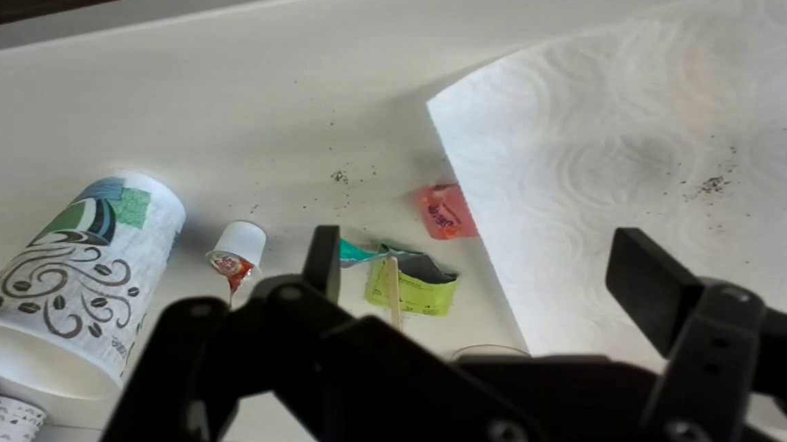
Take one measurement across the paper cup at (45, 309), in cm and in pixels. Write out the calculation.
Physical span ≈ 11.8 cm
Edges: (18, 384), (93, 183)
Apparent span = √((93 − 18)² + (384 − 183)²) = 215 px
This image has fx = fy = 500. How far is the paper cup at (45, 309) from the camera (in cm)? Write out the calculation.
Depth = focal length × physical span / apparent span = 500 × 11.8 / 215 = 27.4 cm
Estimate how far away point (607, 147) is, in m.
0.239
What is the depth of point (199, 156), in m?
0.290
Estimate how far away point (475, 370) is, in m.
0.092
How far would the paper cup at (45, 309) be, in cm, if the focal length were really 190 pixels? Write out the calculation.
Depth = focal length × physical span / apparent span = 190 × 11.8 / 215 = 10.4 cm
